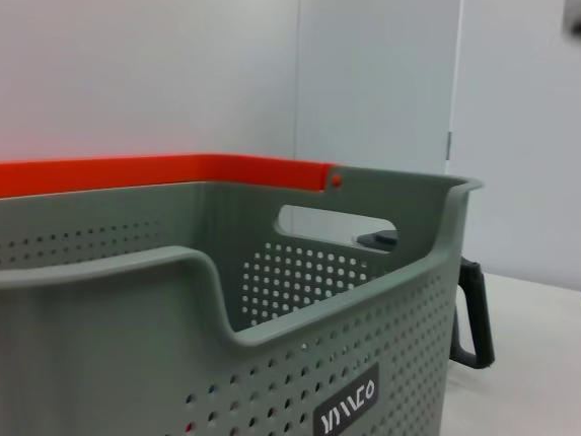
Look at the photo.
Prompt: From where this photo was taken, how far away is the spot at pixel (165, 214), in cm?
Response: Approximately 50.2 centimeters

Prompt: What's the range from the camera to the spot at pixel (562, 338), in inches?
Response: Approximately 26.7 inches

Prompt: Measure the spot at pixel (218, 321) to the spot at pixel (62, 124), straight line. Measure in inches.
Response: Approximately 11.7 inches

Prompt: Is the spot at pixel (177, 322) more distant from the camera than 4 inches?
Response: Yes

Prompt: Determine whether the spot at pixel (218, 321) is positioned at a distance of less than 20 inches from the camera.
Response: Yes

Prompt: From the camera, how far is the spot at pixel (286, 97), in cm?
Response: Approximately 63.3 centimeters

